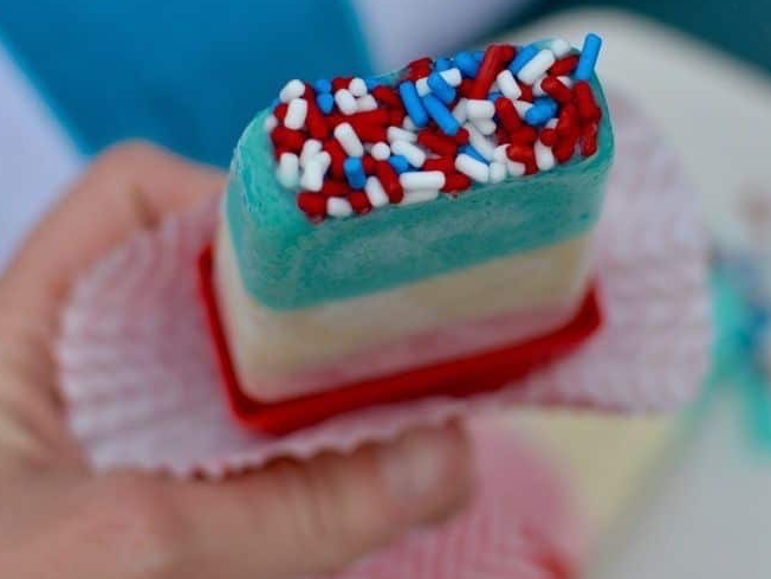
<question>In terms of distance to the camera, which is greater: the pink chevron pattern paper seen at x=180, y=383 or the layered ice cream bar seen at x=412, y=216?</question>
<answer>The pink chevron pattern paper.</answer>
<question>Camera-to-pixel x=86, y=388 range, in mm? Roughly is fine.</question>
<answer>Approx. 289 mm.</answer>
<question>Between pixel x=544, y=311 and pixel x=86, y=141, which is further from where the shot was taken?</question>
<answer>Pixel x=86, y=141.</answer>
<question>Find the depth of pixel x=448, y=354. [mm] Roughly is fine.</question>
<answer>Approx. 274 mm.</answer>
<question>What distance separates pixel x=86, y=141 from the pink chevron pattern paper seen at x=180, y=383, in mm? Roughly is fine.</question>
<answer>Approx. 105 mm.</answer>
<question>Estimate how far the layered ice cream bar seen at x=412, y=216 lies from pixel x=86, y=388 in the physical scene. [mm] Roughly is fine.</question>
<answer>Approx. 80 mm.</answer>
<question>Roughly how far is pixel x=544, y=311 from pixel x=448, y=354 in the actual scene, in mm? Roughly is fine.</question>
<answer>Approx. 16 mm.</answer>
